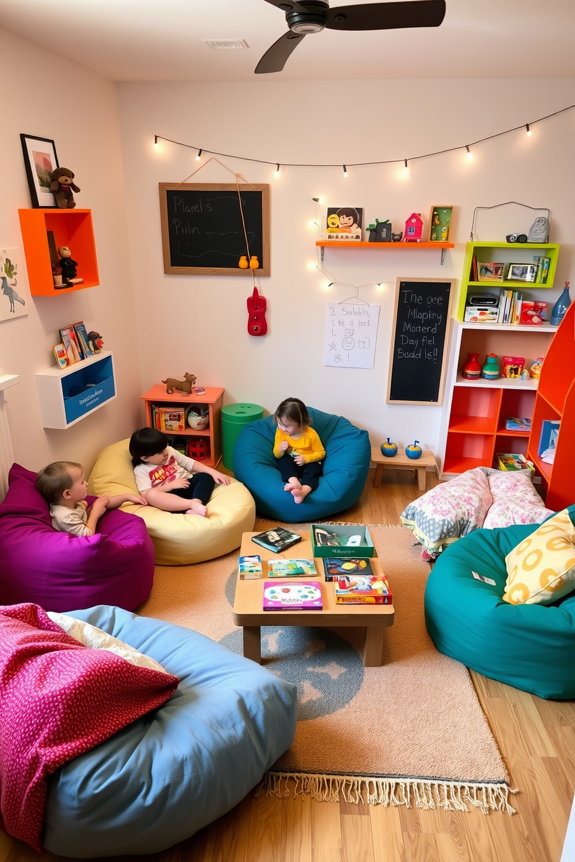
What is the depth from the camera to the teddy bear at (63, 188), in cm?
303.3
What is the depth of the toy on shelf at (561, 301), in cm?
376.4
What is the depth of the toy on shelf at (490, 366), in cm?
397.5
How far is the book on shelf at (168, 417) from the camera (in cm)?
418.8
